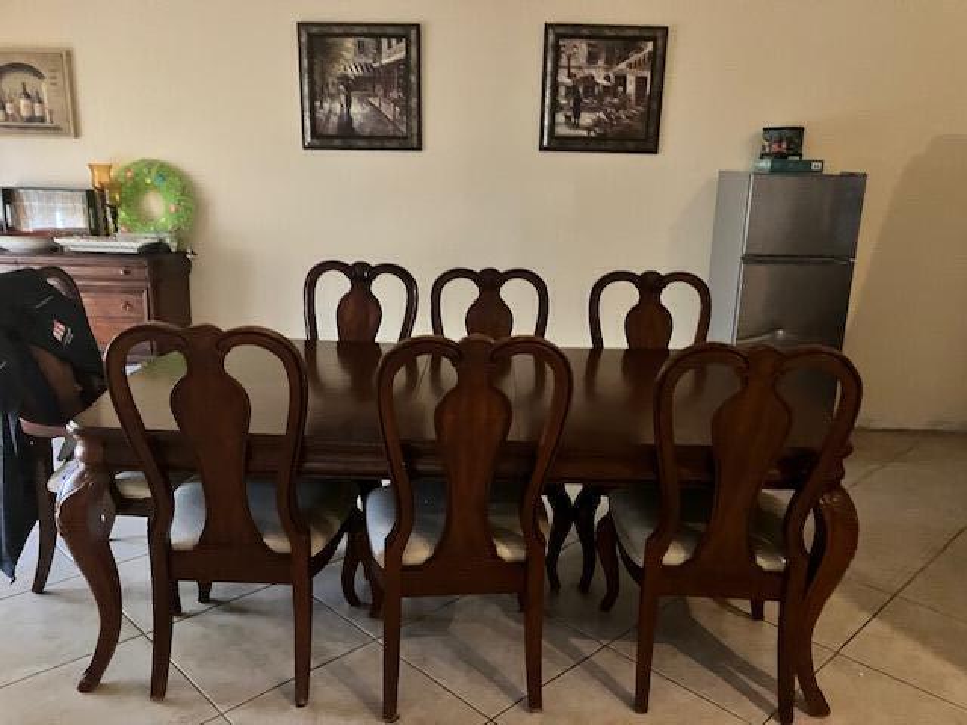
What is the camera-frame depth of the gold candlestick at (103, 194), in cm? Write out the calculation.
Edge pixels: (100, 162), (103, 234)
Physical size across the line of sight ≈ 38.2 cm
Size in the image = sqrt((103 - 100)^2 + (234 - 162)^2) = 72 px
Focal length ≈ 720 px
Depth = focal length * physical size / size in the image = 720 * 38.2 / 72 = 382.0 cm
